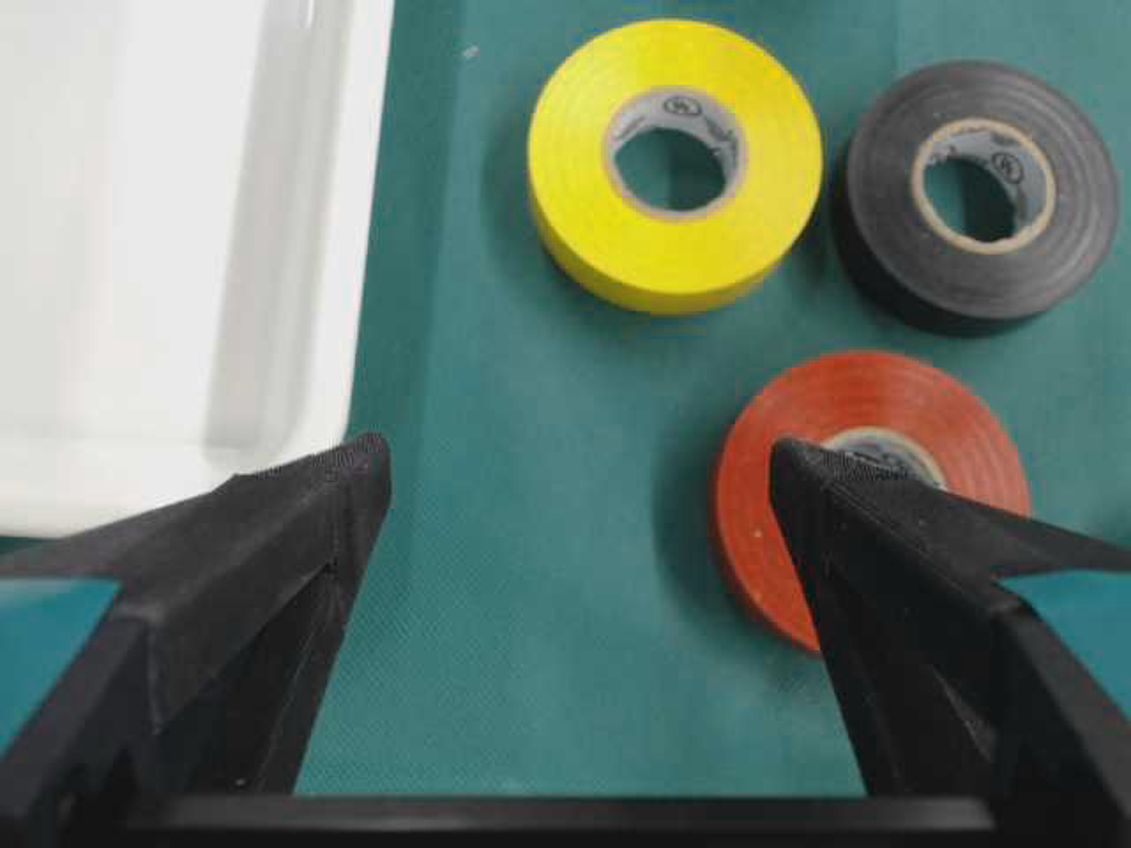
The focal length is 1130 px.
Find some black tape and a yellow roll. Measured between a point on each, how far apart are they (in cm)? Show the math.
Black tape: pixel (944, 287), depth ≈ 28.0 cm
Yellow roll: pixel (693, 78), depth ≈ 29.0 cm
Gap in the image plane ≈ 8.2 cm
Depth gap = 29.0 - 28.0 = 1.0 cm
Total distance = √(gap in the image plane² + depth gap²) = √(8.2² + 1.0²) = 8.3 cm
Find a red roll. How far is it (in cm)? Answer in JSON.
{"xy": [866, 401], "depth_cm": 27.2}
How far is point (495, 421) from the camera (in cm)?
28.4
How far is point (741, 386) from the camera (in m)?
0.290
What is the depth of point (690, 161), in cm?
30.3
